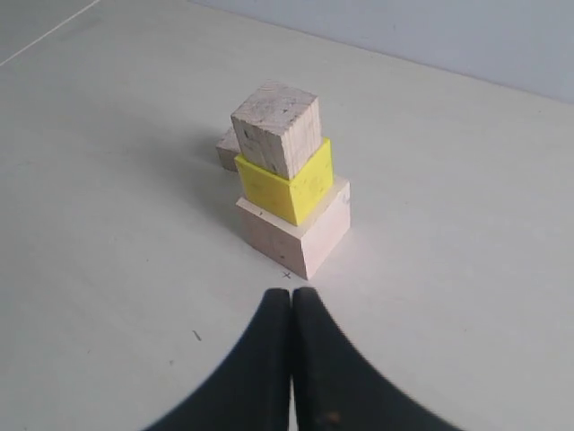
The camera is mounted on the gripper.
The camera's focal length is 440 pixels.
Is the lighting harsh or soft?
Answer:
soft and even
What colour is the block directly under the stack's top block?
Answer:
yellow
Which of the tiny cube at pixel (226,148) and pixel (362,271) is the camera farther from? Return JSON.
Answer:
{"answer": "tiny cube at pixel (226,148)"}
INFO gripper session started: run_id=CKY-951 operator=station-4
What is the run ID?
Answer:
CKY-951
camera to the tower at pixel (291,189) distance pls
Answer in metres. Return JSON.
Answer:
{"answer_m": 0.361}
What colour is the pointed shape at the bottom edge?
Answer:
black
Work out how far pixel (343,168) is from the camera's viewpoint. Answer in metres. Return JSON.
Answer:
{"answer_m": 0.541}
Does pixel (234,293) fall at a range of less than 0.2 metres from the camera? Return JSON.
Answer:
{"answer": false}
